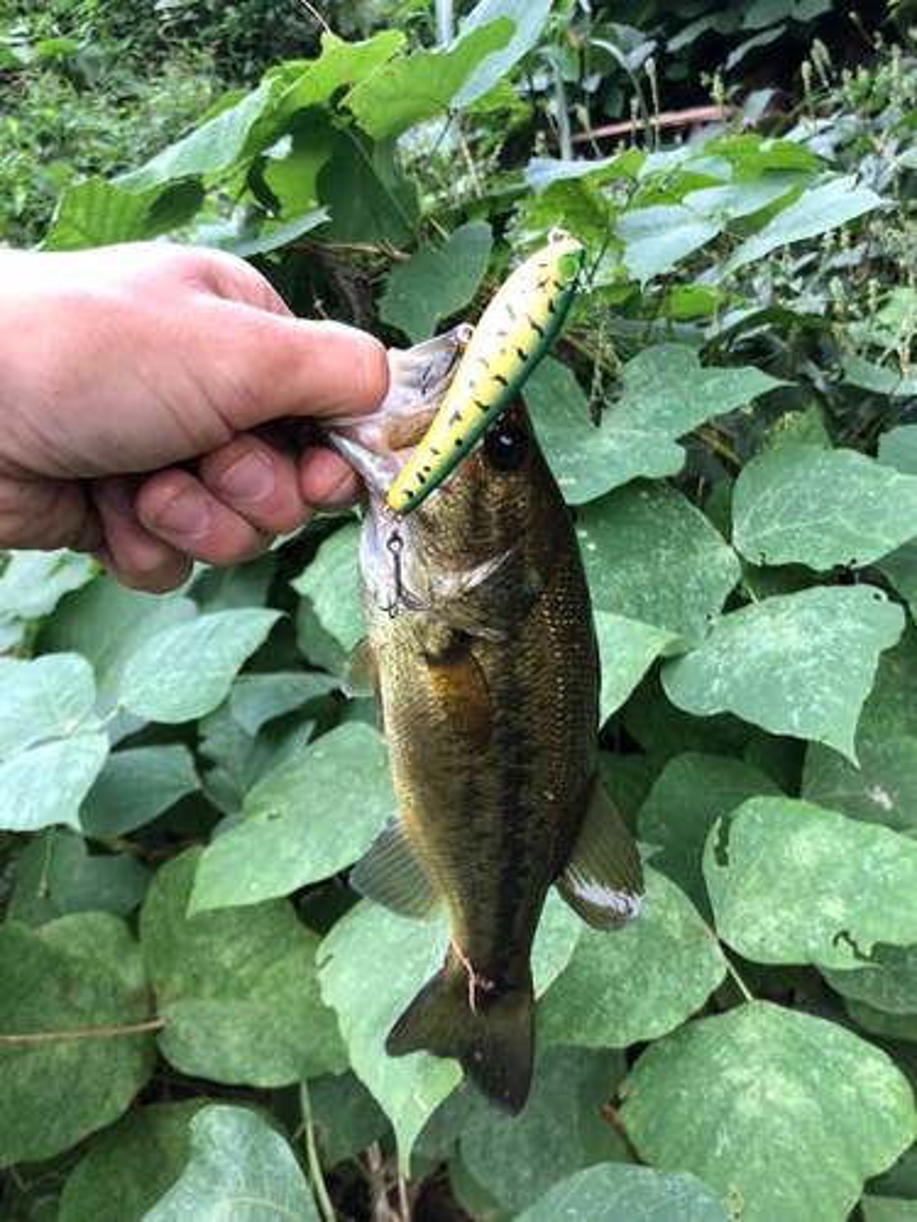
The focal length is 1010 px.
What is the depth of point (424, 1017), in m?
0.40
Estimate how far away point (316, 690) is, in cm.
59.5
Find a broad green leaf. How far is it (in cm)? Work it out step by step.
Pixel: (375, 1005)
Edges: (365, 900), (409, 1162)
Size in pixels = sqrt((409 - 365)^2 + (1162 - 900)^2) = 266 px
True size ≈ 11.6 cm
Distance = focal length * true size / size in pixels = 1010 * 11.6 / 266 = 44.0 cm
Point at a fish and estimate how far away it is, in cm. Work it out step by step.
Pixel: (478, 722)
Edges: (448, 333), (514, 1110)
Size in pixels = sqrt((514 - 448)^2 + (1110 - 333)^2) = 780 px
True size ≈ 27.3 cm
Distance = focal length * true size / size in pixels = 1010 * 27.3 / 780 = 35.4 cm
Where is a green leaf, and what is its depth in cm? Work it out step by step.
Pixel: (632, 419)
Edges: (544, 448), (766, 375)
Size in pixels = sqrt((766 - 544)^2 + (448 - 375)^2) = 234 px
True size ≈ 12.5 cm
Distance = focal length * true size / size in pixels = 1010 * 12.5 / 234 = 54.0 cm
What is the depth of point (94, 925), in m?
0.52
